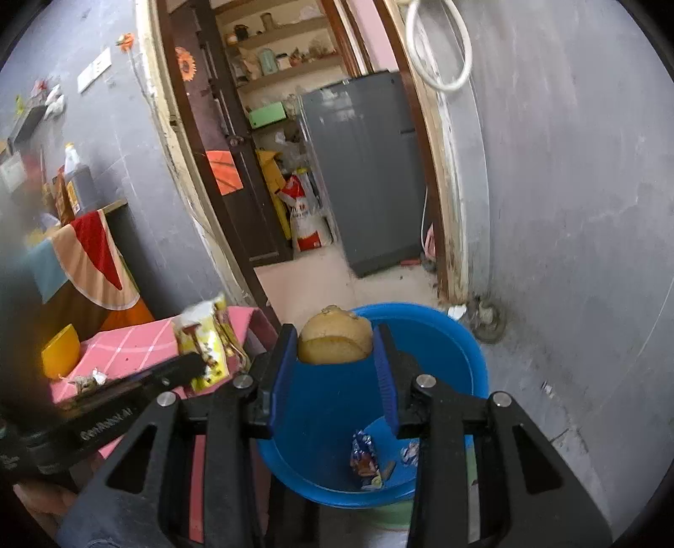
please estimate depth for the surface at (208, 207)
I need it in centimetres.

68.0 cm.

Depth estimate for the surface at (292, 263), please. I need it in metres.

Close to 1.590 m.

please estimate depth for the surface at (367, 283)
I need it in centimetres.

Somewhere near 117.6 cm.

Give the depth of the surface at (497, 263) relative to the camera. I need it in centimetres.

About 71.0 cm.

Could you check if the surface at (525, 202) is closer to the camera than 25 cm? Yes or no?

No

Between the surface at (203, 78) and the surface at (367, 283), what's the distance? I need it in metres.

roughly 1.499 m

